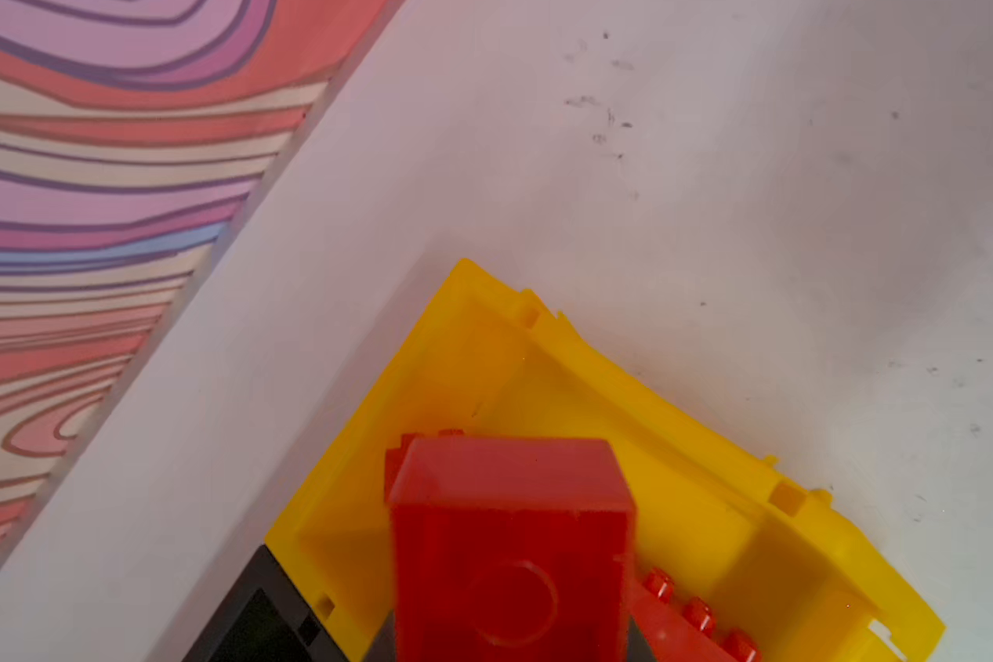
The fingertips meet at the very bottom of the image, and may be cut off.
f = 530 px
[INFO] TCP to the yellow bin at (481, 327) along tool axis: 4.6 in
